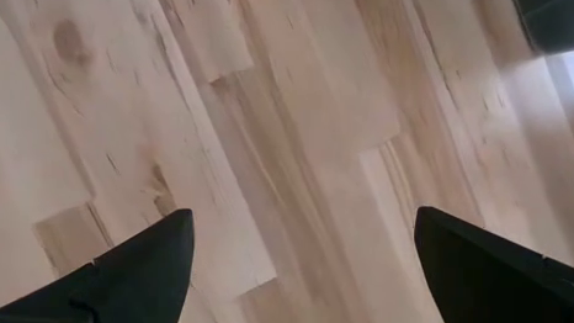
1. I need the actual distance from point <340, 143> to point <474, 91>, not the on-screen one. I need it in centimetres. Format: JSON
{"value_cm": 11.9}
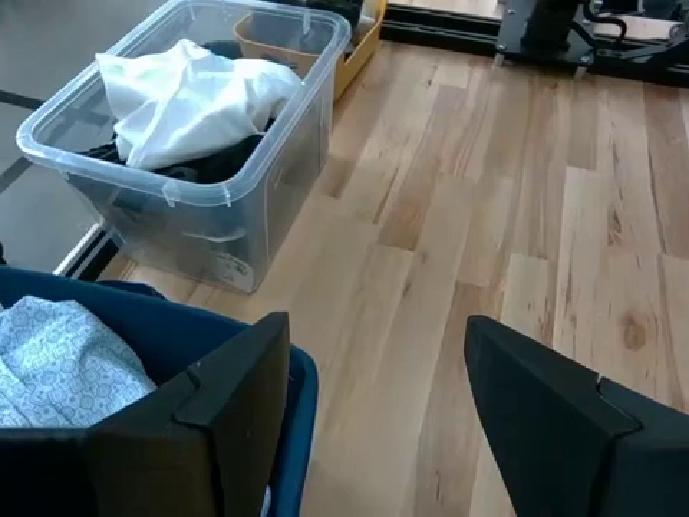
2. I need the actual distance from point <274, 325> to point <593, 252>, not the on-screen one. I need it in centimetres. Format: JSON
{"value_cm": 44.2}
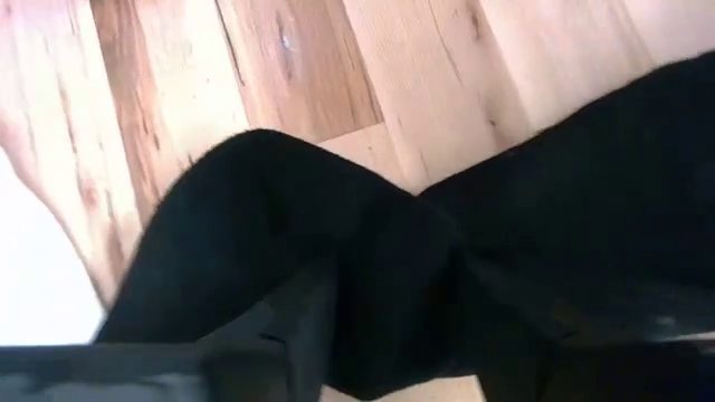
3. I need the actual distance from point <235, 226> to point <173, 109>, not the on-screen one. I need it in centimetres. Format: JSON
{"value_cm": 4.0}
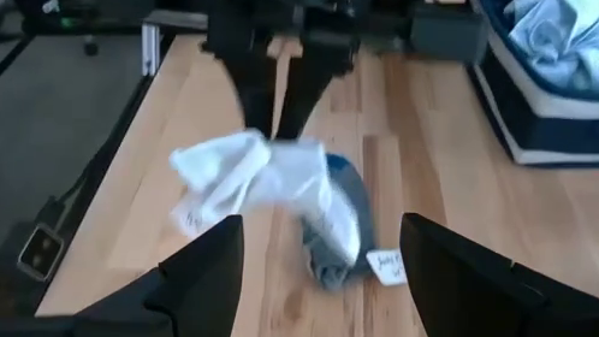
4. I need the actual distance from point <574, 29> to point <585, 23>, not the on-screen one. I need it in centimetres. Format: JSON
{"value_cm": 1.6}
